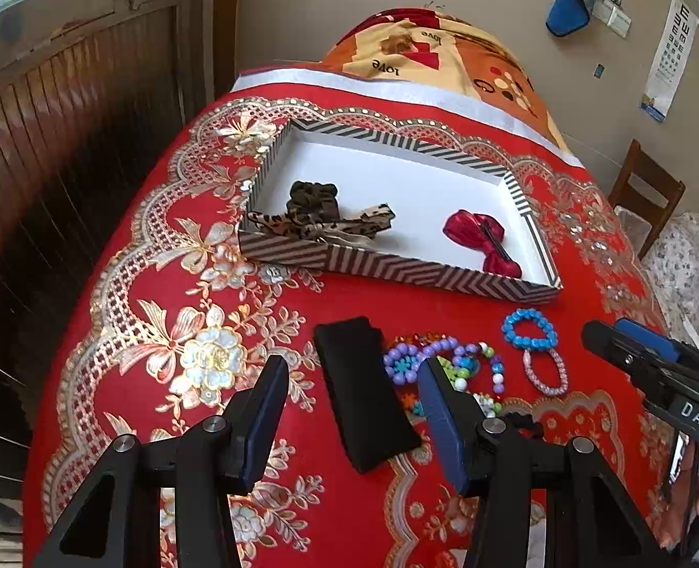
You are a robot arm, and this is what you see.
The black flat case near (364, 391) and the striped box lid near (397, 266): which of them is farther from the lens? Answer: The striped box lid is further away.
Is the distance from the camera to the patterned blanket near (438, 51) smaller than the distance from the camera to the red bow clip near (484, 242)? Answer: nope
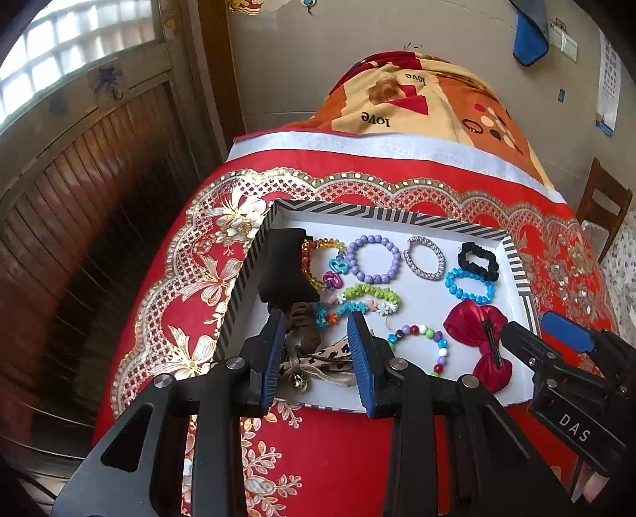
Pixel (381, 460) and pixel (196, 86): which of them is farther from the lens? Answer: Pixel (196, 86) is further away.
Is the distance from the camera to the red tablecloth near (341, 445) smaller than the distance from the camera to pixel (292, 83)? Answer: yep
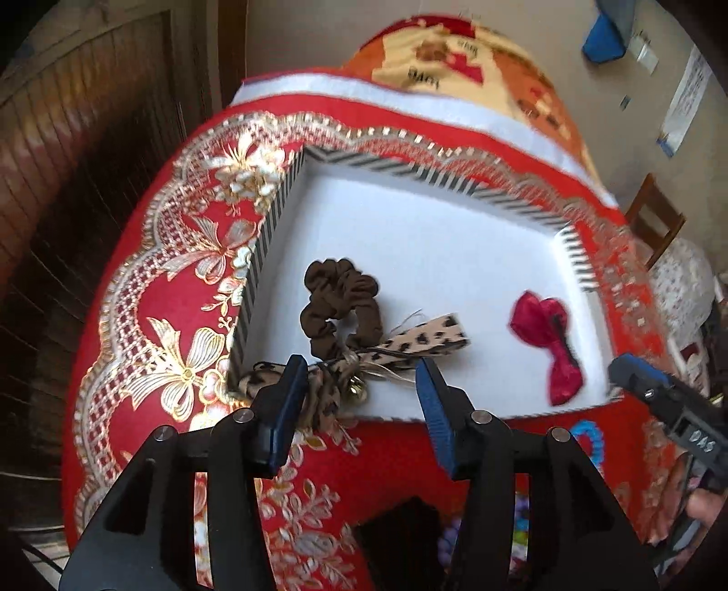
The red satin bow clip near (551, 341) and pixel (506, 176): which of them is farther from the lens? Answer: Pixel (506, 176) is further away.
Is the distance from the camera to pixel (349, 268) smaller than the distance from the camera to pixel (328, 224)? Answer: yep
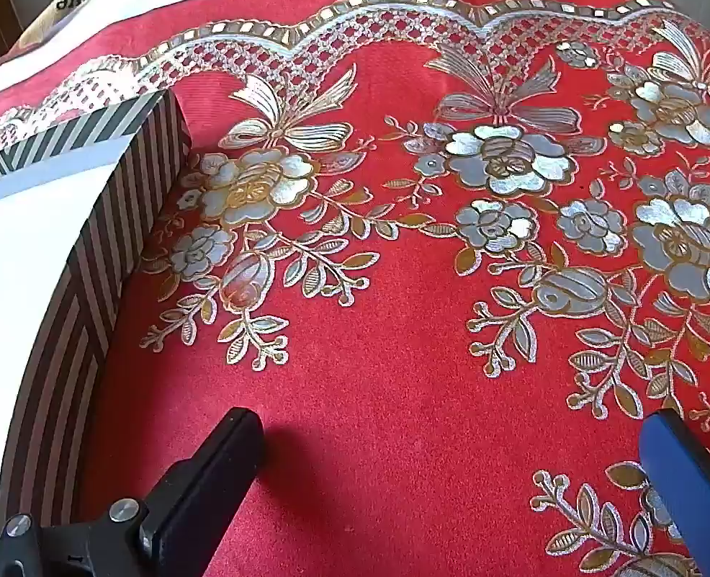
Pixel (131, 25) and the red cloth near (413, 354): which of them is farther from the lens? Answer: Pixel (131, 25) is further away.
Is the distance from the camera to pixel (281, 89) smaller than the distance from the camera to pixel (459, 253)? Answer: nope
